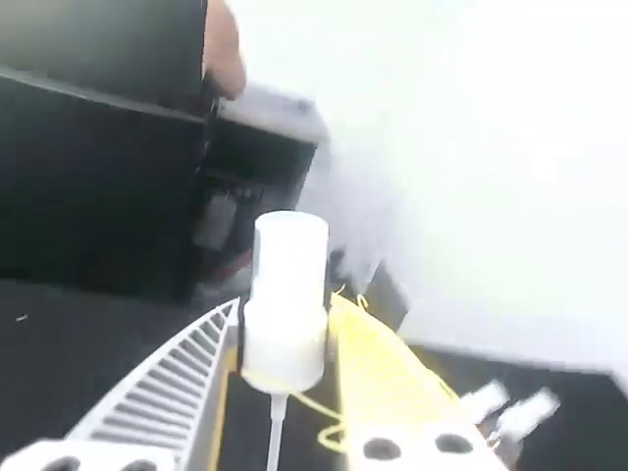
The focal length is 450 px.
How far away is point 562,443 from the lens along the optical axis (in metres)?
0.56

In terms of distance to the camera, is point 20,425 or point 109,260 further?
point 109,260

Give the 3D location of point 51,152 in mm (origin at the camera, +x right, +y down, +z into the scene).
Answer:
(-378, -115, 676)

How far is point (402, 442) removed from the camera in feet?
0.24

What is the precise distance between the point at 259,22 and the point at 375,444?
54.15 inches

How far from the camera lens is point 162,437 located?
7.8 cm

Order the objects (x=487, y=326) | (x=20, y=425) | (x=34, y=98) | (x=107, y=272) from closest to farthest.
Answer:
(x=20, y=425)
(x=34, y=98)
(x=107, y=272)
(x=487, y=326)

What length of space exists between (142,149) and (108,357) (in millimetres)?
334

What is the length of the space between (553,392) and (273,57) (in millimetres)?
1106

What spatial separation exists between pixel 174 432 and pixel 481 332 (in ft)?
3.62

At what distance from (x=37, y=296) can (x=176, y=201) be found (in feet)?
0.85

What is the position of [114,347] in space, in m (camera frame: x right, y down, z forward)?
(-0.200, 0.127, 0.478)

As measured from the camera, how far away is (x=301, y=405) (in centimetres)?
47.6

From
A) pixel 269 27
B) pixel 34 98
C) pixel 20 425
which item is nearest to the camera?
pixel 20 425

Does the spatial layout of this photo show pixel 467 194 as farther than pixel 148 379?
Yes

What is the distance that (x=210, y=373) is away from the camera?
0.311 feet

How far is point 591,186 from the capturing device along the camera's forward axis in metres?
0.79

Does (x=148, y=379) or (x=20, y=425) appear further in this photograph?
(x=20, y=425)

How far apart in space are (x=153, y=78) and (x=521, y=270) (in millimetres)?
822

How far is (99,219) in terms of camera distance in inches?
28.63

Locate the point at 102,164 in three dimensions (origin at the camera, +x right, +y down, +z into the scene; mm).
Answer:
(-305, -99, 687)

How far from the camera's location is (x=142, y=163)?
68.8 centimetres

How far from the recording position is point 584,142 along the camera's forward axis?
800 mm
